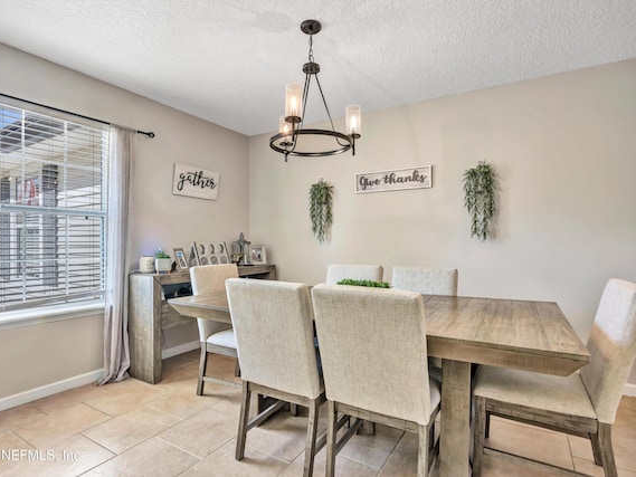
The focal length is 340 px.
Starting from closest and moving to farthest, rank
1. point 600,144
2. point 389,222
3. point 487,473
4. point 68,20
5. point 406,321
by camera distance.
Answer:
point 406,321 → point 487,473 → point 68,20 → point 600,144 → point 389,222

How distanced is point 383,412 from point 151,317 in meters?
2.19

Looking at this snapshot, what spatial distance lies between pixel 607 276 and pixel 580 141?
3.59ft

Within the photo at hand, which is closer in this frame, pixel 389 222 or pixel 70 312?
pixel 70 312

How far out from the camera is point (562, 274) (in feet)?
9.39

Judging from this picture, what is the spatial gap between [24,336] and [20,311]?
0.19 meters

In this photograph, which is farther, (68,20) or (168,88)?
(168,88)

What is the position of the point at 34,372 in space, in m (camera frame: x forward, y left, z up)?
(2.55, 2.12, -1.00)

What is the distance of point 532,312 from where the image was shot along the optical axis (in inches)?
76.2

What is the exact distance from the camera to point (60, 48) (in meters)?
2.44

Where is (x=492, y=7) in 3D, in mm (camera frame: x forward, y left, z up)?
(2030, -1021, 1356)

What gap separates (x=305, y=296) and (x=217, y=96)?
2511 mm

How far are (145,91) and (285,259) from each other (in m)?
2.30

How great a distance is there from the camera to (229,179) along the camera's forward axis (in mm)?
4257

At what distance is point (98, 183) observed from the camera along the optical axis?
117 inches

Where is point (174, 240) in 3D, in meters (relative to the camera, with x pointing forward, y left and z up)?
(3.60, 1.50, -0.02)

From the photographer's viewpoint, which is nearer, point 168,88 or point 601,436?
point 601,436

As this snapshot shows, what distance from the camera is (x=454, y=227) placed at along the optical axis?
10.7 ft

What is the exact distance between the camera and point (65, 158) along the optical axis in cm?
276

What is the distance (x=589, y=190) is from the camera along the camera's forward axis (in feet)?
9.09

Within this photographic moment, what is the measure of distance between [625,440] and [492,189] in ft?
6.41

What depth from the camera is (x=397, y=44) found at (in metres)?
2.41

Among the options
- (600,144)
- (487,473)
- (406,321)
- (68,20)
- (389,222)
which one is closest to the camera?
(406,321)
